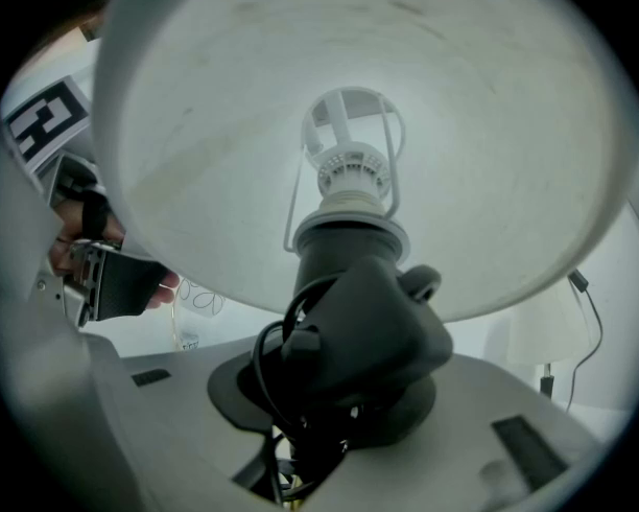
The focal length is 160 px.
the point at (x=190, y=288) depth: 34 cm
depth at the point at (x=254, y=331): 48 cm
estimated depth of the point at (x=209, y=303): 35 cm
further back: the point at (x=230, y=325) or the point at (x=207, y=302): The point at (x=230, y=325)
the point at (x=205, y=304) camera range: 34 cm
